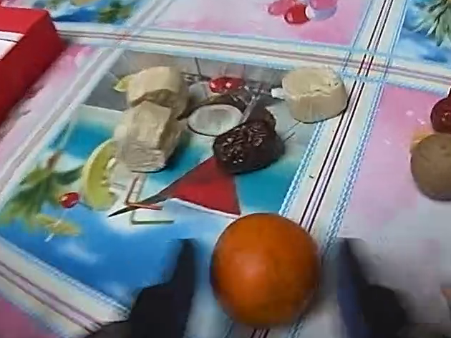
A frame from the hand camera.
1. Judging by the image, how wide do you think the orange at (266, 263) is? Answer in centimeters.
3.0 centimeters
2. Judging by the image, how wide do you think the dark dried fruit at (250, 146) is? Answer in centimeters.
2.5 centimeters
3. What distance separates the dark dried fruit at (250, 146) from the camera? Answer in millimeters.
161 millimeters
